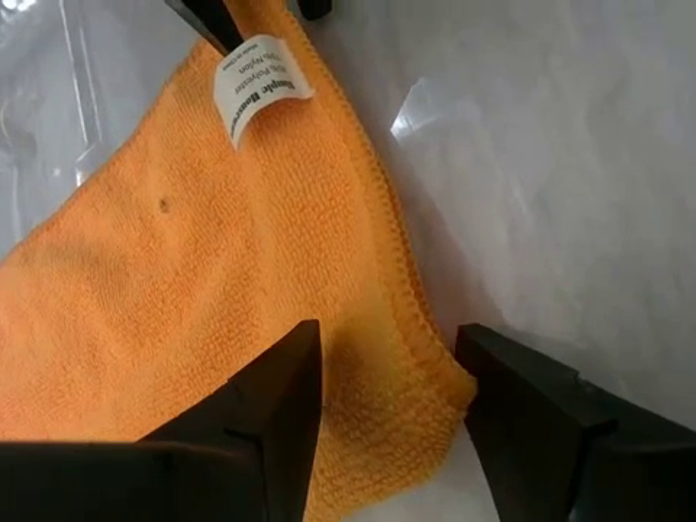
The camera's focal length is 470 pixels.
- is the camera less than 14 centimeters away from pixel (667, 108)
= yes
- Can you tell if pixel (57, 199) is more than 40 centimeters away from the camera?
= no
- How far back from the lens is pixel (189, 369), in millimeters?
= 132
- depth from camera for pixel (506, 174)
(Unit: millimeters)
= 103
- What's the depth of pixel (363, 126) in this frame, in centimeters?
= 12.2
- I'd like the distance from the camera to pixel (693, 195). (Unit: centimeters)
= 8.7
